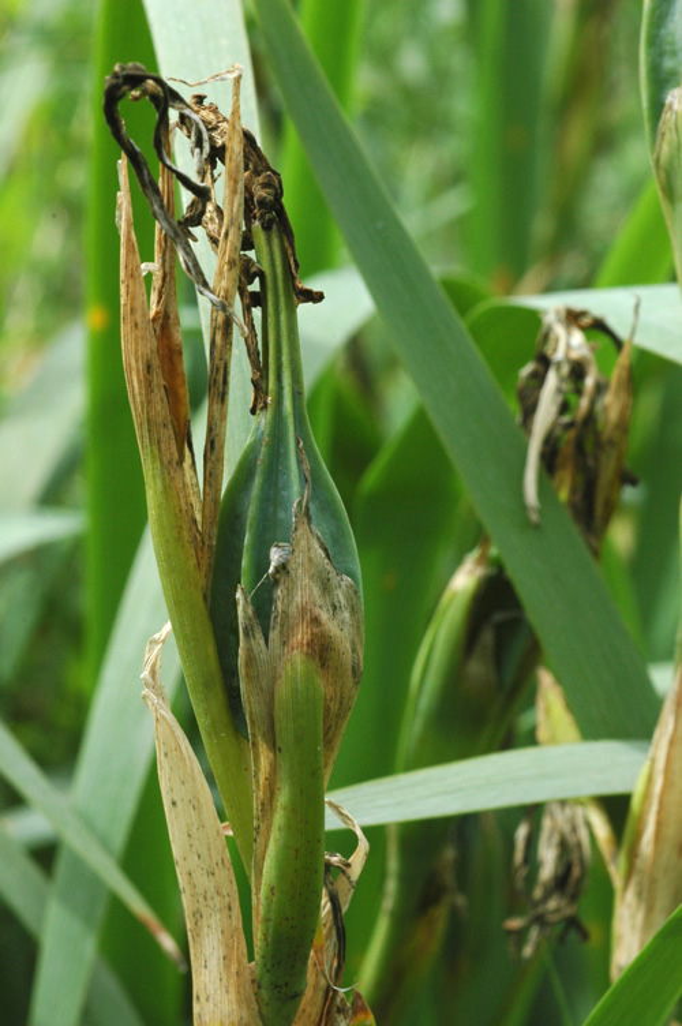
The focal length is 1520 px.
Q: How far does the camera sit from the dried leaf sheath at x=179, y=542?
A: 19.2 centimeters
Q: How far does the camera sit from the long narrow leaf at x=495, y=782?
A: 26.5 centimeters
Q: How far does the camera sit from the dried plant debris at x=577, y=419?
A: 30.6 centimeters
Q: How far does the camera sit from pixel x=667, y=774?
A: 26.0 centimeters
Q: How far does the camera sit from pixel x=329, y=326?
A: 39.6 centimeters
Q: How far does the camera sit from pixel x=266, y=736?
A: 18.9 centimeters
